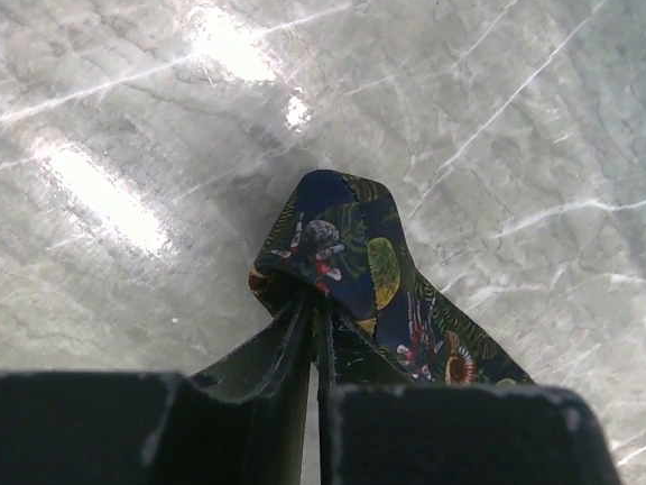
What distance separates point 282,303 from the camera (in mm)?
138

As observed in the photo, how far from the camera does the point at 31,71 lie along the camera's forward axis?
0.123 metres

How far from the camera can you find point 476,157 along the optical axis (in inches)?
6.03

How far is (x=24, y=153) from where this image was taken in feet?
0.420

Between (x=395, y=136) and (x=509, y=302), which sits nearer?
(x=395, y=136)

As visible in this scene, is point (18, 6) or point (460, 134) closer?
point (18, 6)

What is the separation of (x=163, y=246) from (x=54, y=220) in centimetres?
3.2

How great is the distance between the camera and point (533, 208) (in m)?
0.162

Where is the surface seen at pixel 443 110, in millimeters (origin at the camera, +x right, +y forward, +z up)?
(41, 147, 44)

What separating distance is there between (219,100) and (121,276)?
0.064 meters

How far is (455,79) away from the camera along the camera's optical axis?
145 mm

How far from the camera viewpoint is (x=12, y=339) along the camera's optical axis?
0.141 metres

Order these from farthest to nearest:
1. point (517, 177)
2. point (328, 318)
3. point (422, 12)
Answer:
point (517, 177)
point (422, 12)
point (328, 318)

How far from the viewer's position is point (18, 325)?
0.461ft

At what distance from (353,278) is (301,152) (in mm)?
48

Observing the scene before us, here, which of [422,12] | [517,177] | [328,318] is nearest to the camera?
[328,318]

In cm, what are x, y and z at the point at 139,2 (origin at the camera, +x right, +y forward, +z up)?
(-5.1, 12.3, 6.7)

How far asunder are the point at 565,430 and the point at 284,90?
4.91 inches

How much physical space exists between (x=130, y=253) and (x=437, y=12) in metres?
0.124

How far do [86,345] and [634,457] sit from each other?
0.824ft

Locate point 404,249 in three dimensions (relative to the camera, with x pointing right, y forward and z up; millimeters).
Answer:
(25, 135, -2)

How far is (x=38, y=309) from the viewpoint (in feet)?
0.460

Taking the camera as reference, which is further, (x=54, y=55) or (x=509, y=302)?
(x=509, y=302)
